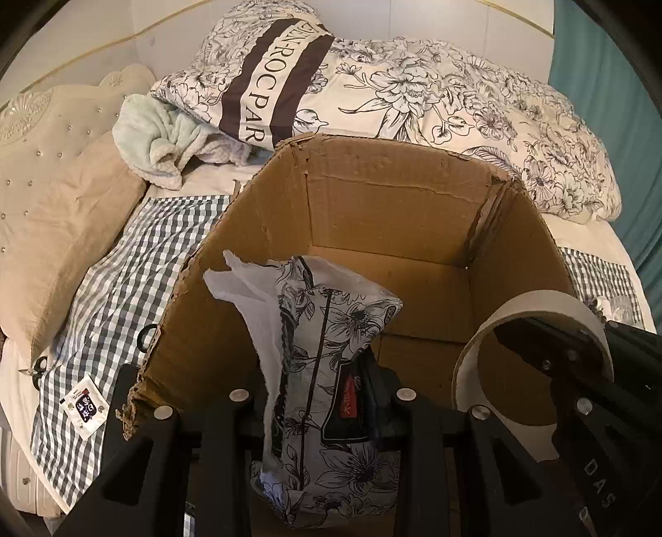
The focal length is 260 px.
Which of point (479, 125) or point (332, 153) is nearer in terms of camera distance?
point (332, 153)

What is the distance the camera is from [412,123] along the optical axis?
310 millimetres

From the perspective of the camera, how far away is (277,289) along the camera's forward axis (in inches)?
3.89

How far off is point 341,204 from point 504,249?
17.2 centimetres

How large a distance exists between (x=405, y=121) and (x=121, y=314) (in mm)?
476

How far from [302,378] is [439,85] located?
477 millimetres

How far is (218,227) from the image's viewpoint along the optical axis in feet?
0.454

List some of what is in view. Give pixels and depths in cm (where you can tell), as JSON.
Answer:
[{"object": "pale green cloth", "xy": [166, 141], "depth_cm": 39.4}, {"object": "floral tissue pack", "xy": [331, 372], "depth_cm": 9.8}, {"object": "black ring", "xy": [142, 336]}, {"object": "beige pillow", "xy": [62, 231]}, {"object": "sachet", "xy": [85, 407]}, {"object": "open cardboard box", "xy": [414, 215], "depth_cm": 24.5}]

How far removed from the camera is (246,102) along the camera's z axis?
0.308 metres

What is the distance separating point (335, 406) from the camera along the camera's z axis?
8.9 cm

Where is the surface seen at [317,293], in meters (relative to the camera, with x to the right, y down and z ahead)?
(-0.002, 0.005, 0.115)

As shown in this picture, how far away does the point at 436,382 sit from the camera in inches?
8.41

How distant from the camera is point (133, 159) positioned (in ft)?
1.203

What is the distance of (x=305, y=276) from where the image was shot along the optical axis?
11.3 centimetres

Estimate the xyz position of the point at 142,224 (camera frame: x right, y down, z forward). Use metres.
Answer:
(-0.319, -0.106, 0.368)

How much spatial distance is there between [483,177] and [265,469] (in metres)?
0.260

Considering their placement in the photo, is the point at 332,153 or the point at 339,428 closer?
the point at 339,428

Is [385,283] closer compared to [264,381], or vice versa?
[264,381]
